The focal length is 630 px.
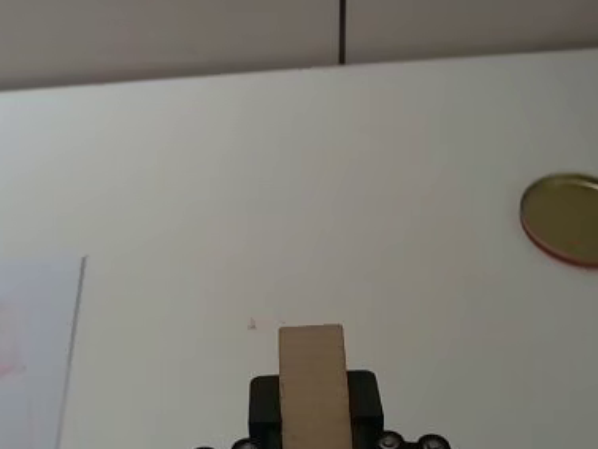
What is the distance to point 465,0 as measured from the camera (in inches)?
15.69

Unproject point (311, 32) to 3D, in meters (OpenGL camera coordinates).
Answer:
(0.008, 0.126, -0.410)

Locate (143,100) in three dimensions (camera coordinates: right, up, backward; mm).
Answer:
(-100, 80, -403)

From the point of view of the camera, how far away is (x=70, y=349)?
0.969 feet

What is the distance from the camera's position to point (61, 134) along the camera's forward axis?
38.6cm

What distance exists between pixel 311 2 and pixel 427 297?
0.667 feet

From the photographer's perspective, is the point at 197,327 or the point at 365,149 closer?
the point at 197,327

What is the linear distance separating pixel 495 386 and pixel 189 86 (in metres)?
0.264

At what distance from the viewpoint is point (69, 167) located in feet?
1.210

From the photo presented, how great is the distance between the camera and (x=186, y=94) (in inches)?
15.98

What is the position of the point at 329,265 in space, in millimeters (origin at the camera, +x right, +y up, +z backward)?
(16, -21, -321)

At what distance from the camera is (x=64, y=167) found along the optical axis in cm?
36.9

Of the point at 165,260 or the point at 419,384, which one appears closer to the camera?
the point at 419,384

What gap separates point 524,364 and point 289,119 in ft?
0.646

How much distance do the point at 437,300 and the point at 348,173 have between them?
9.3 cm

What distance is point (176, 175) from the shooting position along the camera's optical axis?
362mm

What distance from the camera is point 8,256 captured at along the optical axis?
0.329 meters

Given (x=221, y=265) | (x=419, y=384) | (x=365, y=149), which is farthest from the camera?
(x=365, y=149)

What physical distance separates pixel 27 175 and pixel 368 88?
0.215 metres

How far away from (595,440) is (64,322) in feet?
0.811

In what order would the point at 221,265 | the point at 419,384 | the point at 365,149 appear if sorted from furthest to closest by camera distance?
the point at 365,149 → the point at 221,265 → the point at 419,384

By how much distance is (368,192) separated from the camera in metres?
0.349

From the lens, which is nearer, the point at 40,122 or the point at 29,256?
the point at 29,256
